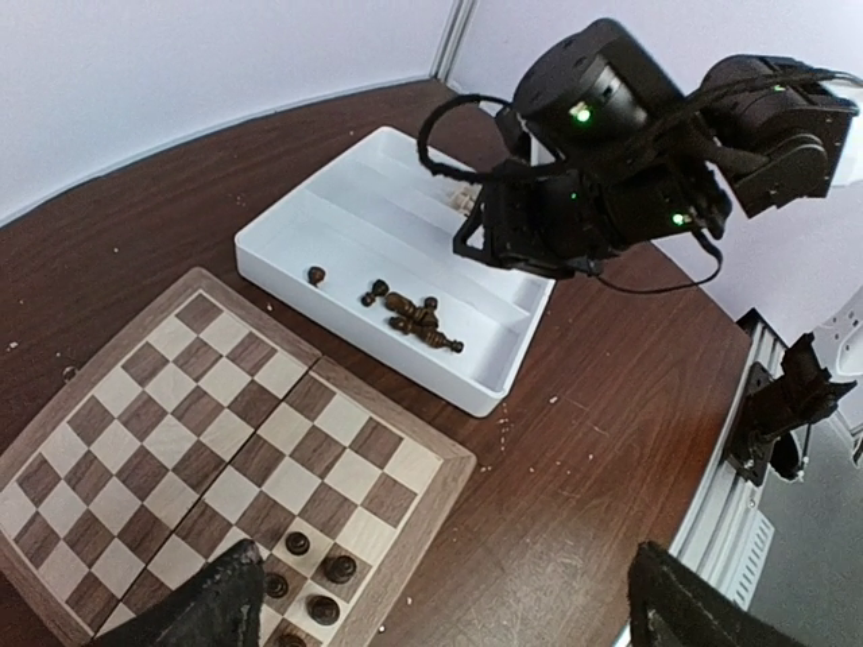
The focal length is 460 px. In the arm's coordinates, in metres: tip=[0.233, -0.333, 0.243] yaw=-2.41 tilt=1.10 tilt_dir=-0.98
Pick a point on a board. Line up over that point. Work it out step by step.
Board: at (208, 432)
Where the gripper would land: (359, 609)
Offset right in the picture ≈ -0.118 m
Offset up in the picture ≈ 0.105 m
Picture right, in the arm's axes = (cos(yaw), sin(yaw)) = (cos(-2.41), sin(-2.41)) = (-0.744, -0.668)
Picture up, in the arm's axes = (-sin(yaw), cos(yaw)) = (0.668, -0.744)
Move = offset right × picture right + offset up × picture up = -0.118 × (-0.744, -0.668) + 0.105 × (0.668, -0.744) = (0.158, 0.001) m
Goal = tip + move = (0.233, -0.333) + (0.158, 0.001) = (0.391, -0.332) m
Length of the move = √(0.158² + 0.001²) = 0.158 m
Lined up before the move (within 0.02 m)? 0.158 ≥ 0.02, so no
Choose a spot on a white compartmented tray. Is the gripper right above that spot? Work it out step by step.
White compartmented tray: at (370, 219)
Where the gripper would land: (359, 609)
Offset right in the picture ≈ -0.029 m (measured parallel to the ground, though from here the point appears right of the landing spot)
Offset up in the picture ≈ 0.374 m
Picture right, in the arm's axes = (cos(yaw), sin(yaw)) = (cos(-2.41), sin(-2.41)) = (-0.744, -0.668)
Picture up, in the arm's axes = (-sin(yaw), cos(yaw)) = (0.668, -0.744)
Move = offset right × picture right + offset up × picture up = -0.029 × (-0.744, -0.668) + 0.374 × (0.668, -0.744) = (0.271, -0.259) m
Goal = tip + move = (0.233, -0.333) + (0.271, -0.259) = (0.504, -0.592) m
Length of the move = √(0.271² + (-0.259)²) = 0.375 m
Lined up (within 0.02 m)? 0.375 ≥ 0.02, so no
